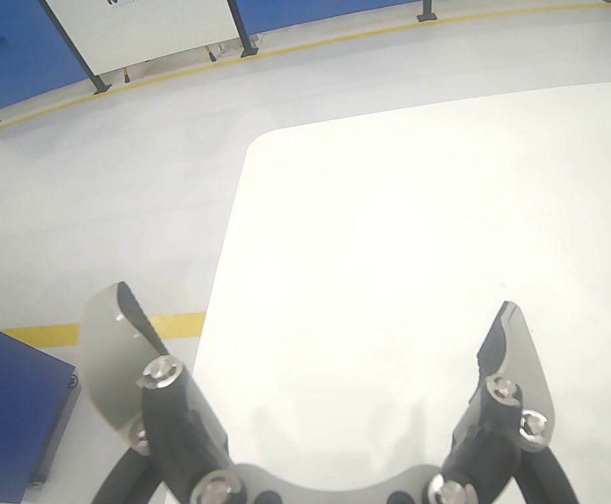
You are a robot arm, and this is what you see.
Prompt: Distance of the spot at (405,49) from the lens?
Response: 225.4 cm

Prompt: Quick check: how far is the spot at (264,393) from the spot at (440,12)?
Response: 313.9 cm

Prompt: Checking: how far is the spot at (291,155) from the spot at (405,49)?
Response: 226.6 cm

Prompt: Tell me the distance between the spot at (253,34) and the spot at (384,365).
Response: 317.7 cm

Prompt: Looking at this photo, is the spot at (253,34) farther from the camera than the spot at (285,400)? True or false?
Response: true

Prompt: Camera distance of the spot at (264,393)?
Response: 27.5 cm

Prompt: Which is closer: the spot at (440,12), the spot at (291,155)?
Response: the spot at (291,155)

Prompt: How much distance separates the camera from the spot at (384,365)?
Response: 26.2 cm

